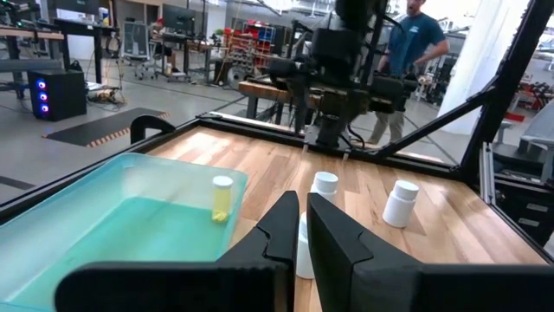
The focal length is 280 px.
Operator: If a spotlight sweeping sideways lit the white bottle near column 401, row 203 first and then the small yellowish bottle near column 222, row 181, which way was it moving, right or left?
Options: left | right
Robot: left
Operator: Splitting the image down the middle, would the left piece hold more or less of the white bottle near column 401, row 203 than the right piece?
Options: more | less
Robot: less
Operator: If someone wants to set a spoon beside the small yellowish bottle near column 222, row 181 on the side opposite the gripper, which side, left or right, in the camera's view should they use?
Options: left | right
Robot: left
